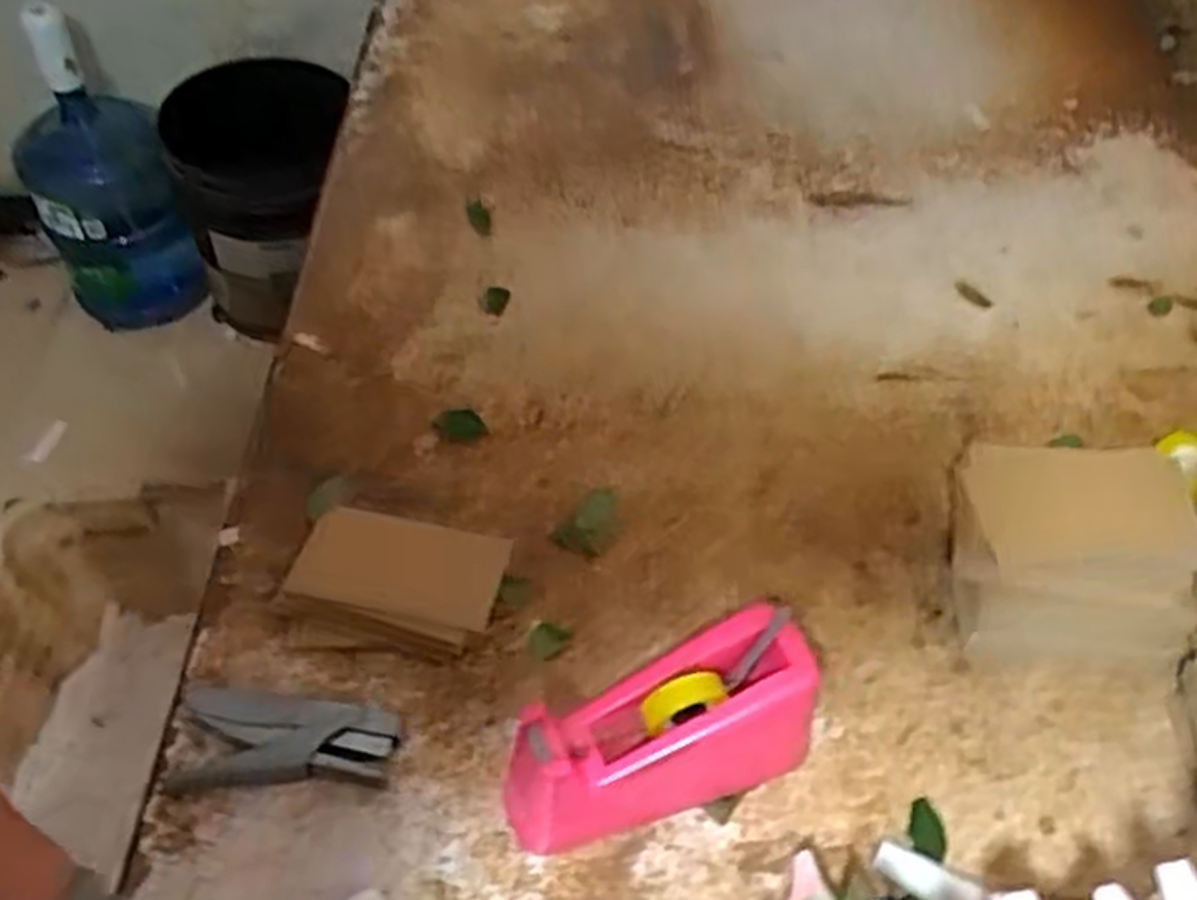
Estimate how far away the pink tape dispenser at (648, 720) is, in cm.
71.6
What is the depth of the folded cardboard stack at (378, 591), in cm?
80.3
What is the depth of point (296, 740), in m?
0.72
